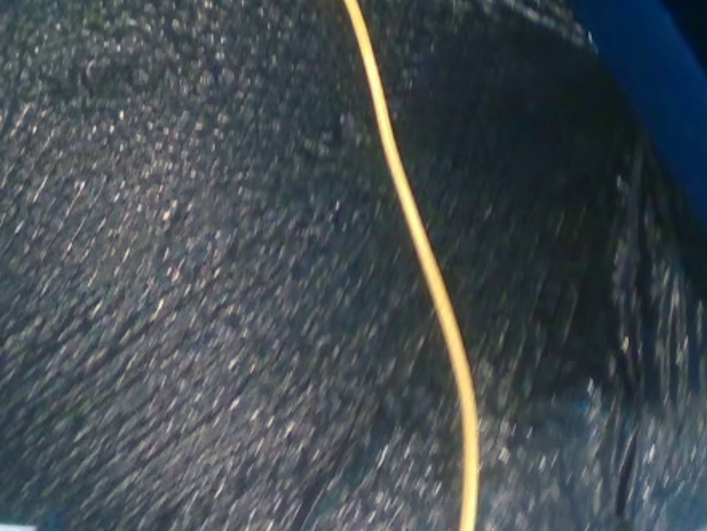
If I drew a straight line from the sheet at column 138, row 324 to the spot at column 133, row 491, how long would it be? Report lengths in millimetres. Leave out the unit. 79
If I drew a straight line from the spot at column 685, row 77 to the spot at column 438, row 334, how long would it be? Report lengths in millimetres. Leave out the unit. 213
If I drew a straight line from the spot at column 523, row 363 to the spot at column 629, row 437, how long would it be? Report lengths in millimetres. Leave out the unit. 56
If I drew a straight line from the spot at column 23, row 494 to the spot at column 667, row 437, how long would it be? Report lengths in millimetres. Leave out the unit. 284
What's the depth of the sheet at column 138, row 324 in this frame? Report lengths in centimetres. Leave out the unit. 45.8
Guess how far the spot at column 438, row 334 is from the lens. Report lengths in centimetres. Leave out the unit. 45.4
